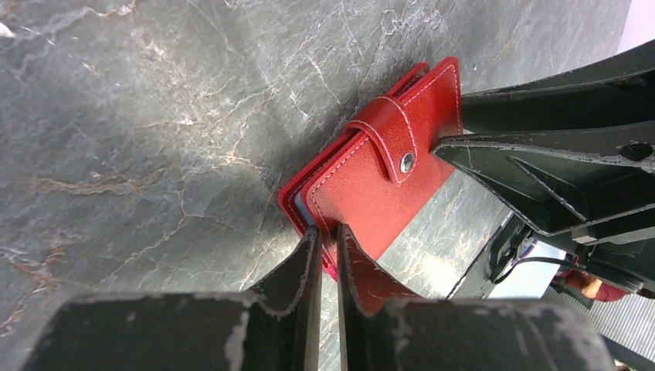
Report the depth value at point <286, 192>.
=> 0.131 m.
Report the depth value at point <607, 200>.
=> 0.153 m.
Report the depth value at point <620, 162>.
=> 0.130 m.
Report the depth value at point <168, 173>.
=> 0.104 m.
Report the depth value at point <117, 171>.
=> 0.094 m.
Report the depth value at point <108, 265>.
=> 0.101 m.
